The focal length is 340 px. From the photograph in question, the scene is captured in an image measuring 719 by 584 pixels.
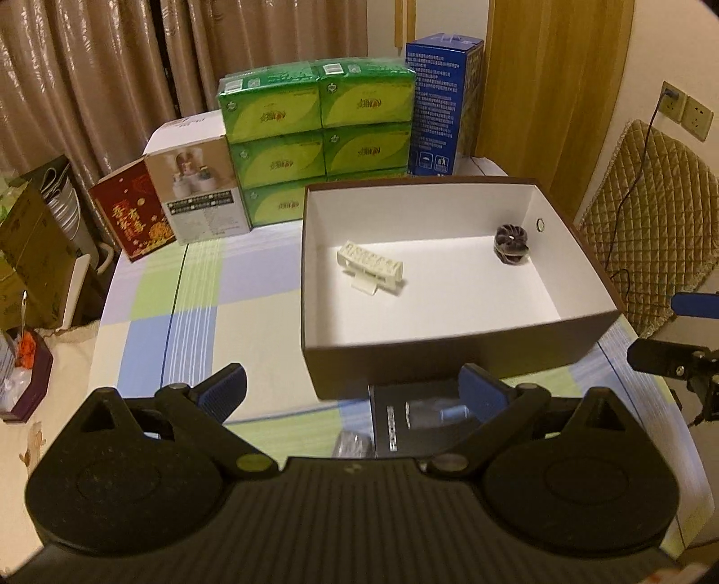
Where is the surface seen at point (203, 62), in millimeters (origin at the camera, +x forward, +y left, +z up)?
(900, 560, 829)

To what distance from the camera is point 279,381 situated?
36.3cm

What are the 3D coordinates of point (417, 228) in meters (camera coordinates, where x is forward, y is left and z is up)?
(0.487, -0.085, 0.095)

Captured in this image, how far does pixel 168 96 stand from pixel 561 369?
1429mm

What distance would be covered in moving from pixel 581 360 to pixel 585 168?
752mm

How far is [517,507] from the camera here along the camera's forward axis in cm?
4.6

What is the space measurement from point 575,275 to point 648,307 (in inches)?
23.03

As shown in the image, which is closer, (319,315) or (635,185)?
(319,315)

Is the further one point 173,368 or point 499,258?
point 499,258

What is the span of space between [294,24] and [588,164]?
1.107 m

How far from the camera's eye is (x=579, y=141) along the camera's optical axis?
0.729 m

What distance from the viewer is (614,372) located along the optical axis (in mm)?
355

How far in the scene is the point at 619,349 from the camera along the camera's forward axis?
37.6 centimetres

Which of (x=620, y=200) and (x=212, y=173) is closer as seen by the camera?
(x=212, y=173)

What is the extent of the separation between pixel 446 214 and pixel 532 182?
0.145 m

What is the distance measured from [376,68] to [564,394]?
48.6cm

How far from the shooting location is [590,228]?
85.7 centimetres

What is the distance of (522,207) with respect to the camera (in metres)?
0.465

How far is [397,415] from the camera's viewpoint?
0.300 meters

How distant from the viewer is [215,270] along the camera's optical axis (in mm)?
473

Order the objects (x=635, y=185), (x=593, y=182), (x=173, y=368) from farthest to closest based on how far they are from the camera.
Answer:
(x=593, y=182) > (x=635, y=185) > (x=173, y=368)

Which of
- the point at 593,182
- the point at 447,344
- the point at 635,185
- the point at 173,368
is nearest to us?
the point at 447,344

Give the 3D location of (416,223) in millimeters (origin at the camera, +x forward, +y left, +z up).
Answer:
(479, -82, 101)
